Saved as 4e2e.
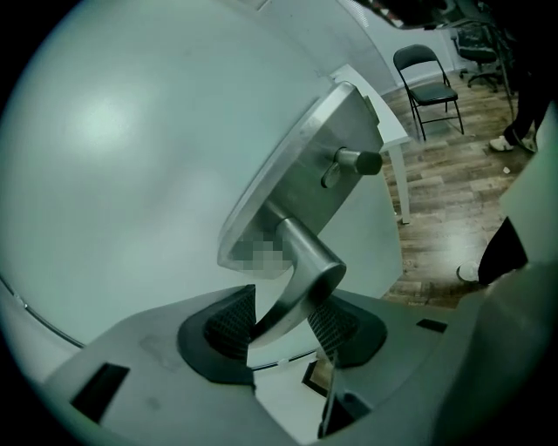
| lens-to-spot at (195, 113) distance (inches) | 17 |
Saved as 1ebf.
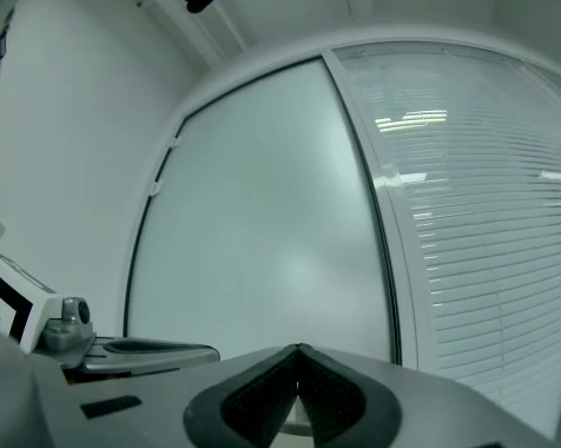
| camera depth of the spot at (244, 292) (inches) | 15 |
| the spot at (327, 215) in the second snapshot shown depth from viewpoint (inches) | 15 |
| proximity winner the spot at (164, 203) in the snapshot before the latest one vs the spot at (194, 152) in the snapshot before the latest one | spot at (164, 203) in the snapshot before the latest one |
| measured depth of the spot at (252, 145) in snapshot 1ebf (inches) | 23 |
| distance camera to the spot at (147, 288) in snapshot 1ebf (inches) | 21 |
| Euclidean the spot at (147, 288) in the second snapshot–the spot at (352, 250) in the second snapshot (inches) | 26 |
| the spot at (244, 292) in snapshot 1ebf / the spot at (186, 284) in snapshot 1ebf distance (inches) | 8 |
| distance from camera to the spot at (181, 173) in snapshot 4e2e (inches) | 17 |
